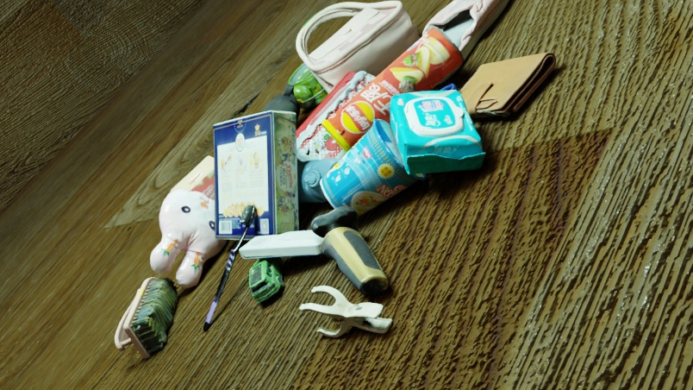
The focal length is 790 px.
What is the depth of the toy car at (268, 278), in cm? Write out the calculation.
Edge pixels: (264, 259), (264, 303)
True span across the view ≈ 5.8 cm
Span in the image = 303 - 259 = 44 px
Depth = focal length × true span / span in the image = 790 × 5.8 / 44 = 104.1 cm
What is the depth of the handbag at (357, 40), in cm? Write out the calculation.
Edge pixels: (305, 65), (404, 6)
True span across the view ≈ 20.7 cm
Span in the image = √((404 - 305)² + (65 - 6)²) = 115 px
Depth = focal length × true span / span in the image = 790 × 20.7 / 115 = 142.2 cm
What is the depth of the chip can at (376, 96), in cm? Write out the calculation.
Edge pixels: (336, 142), (451, 42)
True span across the view ≈ 22.3 cm
Span in the image = √((451 - 336)² + (142 - 42)²) = 152 px
Depth = focal length × true span / span in the image = 790 × 22.3 / 152 = 115.9 cm
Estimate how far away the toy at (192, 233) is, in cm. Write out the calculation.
Edge pixels: (186, 190), (186, 289)
True span across the view ≈ 15.5 cm
Span in the image = 289 - 190 = 99 px
Depth = focal length × true span / span in the image = 790 × 15.5 / 99 = 123.7 cm
